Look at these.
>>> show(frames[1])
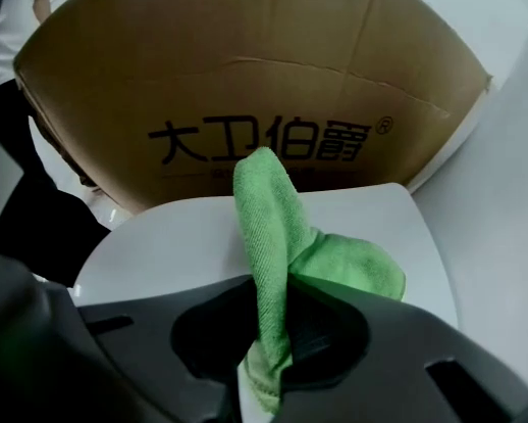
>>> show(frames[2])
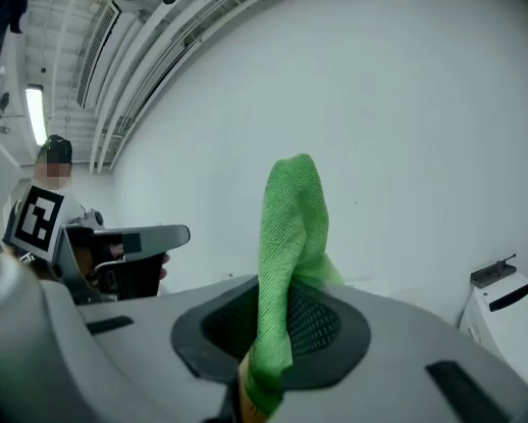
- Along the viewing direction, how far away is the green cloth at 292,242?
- 3.7 inches
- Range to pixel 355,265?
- 25.3 inches
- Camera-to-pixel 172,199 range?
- 50.9 inches
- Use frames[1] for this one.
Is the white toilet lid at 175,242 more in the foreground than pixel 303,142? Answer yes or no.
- yes
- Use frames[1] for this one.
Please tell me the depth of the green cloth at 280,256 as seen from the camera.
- 3.8 inches
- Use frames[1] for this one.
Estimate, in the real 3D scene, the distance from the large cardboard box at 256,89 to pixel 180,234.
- 7.0 inches
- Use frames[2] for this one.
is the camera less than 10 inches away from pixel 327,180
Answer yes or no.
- no
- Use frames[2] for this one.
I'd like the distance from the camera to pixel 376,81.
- 17.9 inches
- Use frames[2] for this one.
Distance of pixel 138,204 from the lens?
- 69.5 inches
